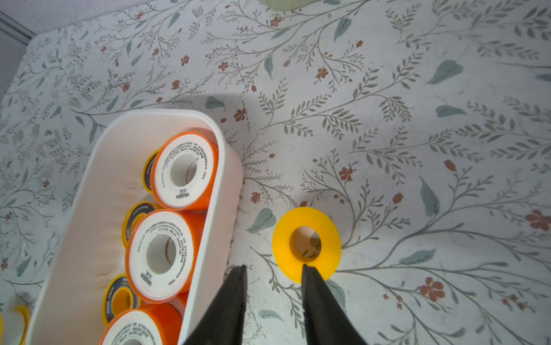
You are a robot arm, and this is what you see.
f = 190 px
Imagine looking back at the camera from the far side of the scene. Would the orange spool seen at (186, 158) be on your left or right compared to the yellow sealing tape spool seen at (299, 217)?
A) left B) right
B)
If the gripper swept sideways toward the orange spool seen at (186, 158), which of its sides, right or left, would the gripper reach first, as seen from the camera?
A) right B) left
A)
